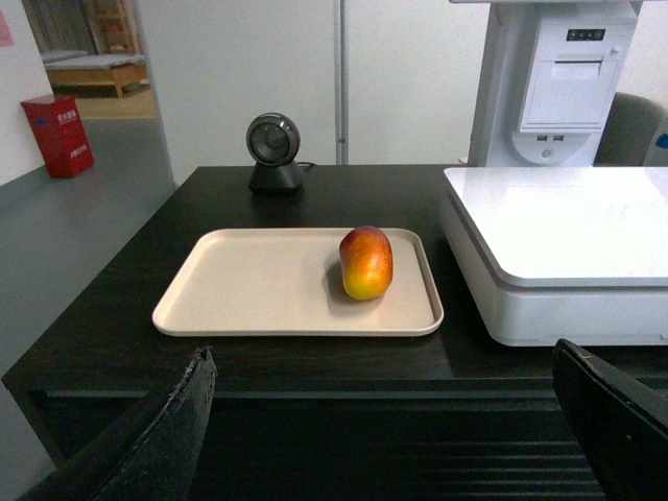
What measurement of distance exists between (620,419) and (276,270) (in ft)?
1.521

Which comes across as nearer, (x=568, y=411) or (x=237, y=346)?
(x=568, y=411)

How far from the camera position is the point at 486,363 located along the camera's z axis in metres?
0.387

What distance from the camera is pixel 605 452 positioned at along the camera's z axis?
0.272 ft

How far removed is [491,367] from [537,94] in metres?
0.397

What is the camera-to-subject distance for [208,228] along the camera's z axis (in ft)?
2.078

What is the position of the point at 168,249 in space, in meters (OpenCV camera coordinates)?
(-0.240, -0.014, 0.577)

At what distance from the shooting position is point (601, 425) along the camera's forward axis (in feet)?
0.273

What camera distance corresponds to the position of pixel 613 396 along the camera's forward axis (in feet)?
0.259

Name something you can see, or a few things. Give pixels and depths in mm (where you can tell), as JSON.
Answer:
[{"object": "flat beige tray", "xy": [262, 283], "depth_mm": 499}, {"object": "round black scanner", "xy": [273, 153], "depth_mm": 722}, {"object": "dark red mango", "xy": [365, 262], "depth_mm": 445}, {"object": "white scale", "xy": [564, 223]}]

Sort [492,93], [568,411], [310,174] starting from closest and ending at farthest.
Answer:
[568,411] → [492,93] → [310,174]

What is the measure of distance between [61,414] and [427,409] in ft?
1.126

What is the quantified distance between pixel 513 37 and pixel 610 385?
0.617 m

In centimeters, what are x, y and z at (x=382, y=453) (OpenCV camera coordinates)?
(3.7, 18.2, 39.4)

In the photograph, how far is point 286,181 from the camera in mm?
736

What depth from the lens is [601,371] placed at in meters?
0.084

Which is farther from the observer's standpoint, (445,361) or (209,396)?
(445,361)

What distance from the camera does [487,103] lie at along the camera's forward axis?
63.4 cm
